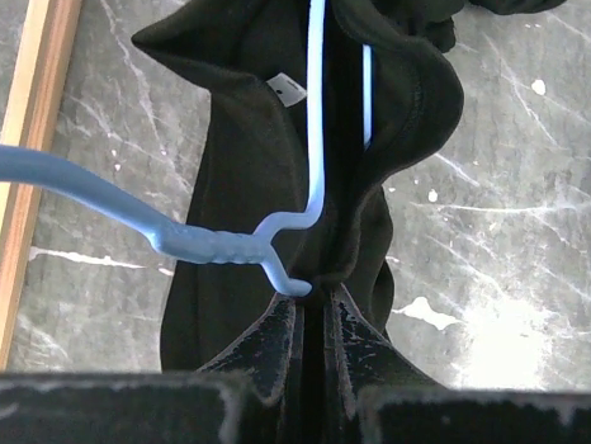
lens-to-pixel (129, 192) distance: 37 centimeters
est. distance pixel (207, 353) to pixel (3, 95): 24 centimeters
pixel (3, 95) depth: 38 centimeters
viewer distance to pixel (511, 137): 34 centimeters
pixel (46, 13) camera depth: 33 centimeters
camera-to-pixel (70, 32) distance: 36 centimeters
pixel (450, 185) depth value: 34 centimeters
